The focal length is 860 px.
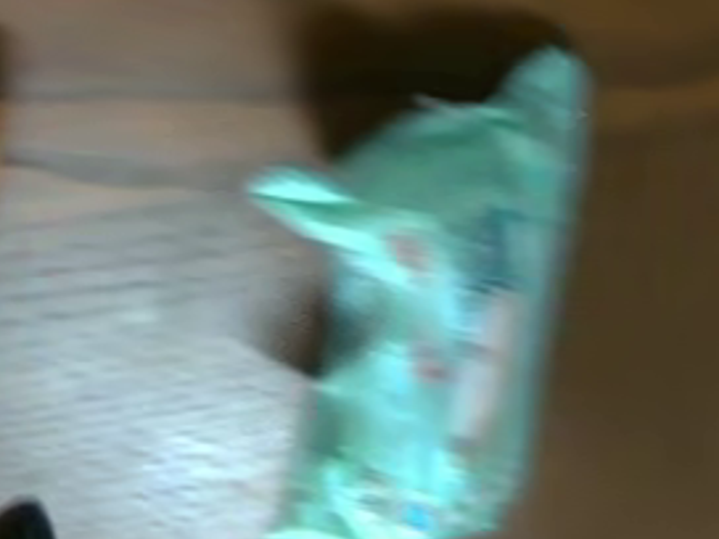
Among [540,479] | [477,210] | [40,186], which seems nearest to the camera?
[477,210]

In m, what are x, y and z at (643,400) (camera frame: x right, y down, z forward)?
(0.082, 0.038, 0.246)

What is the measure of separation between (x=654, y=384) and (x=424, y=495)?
0.293ft

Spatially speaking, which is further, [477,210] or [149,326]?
[149,326]

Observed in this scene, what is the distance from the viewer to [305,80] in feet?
0.635

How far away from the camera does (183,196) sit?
20.1 cm

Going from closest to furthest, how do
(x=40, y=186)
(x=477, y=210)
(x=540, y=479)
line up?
(x=477, y=210) → (x=40, y=186) → (x=540, y=479)

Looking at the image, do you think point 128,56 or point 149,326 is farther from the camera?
point 149,326

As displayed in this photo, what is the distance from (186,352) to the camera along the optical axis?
21.8 cm

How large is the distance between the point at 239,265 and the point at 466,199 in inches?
2.54

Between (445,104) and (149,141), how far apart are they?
6.9 cm

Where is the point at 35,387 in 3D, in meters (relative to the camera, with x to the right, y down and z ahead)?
(-0.080, 0.029, 0.216)

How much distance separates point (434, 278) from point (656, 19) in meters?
0.086

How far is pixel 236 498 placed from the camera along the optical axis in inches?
9.41

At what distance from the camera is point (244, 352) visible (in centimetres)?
22.1

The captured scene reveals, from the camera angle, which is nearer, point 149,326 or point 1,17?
point 1,17

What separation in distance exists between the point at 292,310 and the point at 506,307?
5.9 centimetres

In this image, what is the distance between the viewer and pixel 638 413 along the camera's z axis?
0.813 ft

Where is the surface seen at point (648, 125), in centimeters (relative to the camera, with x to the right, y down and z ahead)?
(7.2, -3.6, 21.0)

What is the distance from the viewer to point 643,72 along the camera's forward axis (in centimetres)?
20.4

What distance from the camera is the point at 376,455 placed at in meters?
0.190

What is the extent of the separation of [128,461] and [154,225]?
67 mm

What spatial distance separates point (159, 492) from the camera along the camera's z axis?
0.234 metres
